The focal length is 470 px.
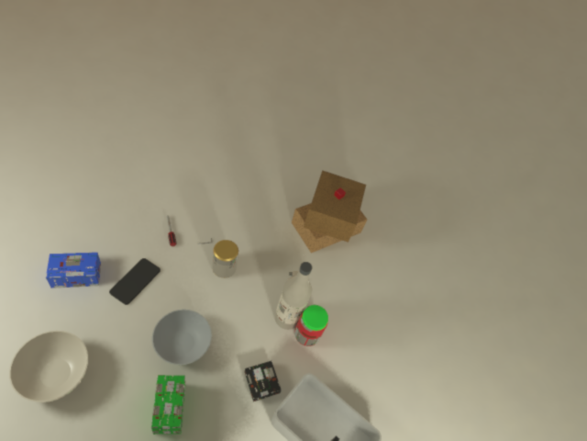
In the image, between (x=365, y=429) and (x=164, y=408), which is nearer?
(x=164, y=408)

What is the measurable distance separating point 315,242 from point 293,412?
0.51 meters

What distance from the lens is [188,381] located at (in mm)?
1255

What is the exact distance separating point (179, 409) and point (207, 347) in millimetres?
175

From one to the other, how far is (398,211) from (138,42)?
1.32 meters

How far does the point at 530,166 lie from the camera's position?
200.3 centimetres

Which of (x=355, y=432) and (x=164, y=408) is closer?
(x=164, y=408)

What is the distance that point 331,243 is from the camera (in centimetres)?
157.9

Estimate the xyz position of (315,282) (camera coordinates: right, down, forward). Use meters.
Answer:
(0.068, 0.196, 1.497)

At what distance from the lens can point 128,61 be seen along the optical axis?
1961 mm

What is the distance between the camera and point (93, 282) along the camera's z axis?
134.7 centimetres

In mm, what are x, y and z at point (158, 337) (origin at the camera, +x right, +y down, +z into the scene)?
(-367, 317, 1281)

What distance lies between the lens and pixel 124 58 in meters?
1.97

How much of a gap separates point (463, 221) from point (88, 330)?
1.31 m

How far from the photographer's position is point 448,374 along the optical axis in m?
1.39

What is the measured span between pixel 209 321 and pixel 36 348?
0.45 metres

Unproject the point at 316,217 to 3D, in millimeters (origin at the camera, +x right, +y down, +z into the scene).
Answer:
(72, -10, 1454)

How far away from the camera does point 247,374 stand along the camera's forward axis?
4.146 ft

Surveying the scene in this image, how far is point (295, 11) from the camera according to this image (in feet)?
7.87

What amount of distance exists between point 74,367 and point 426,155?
1.46 m
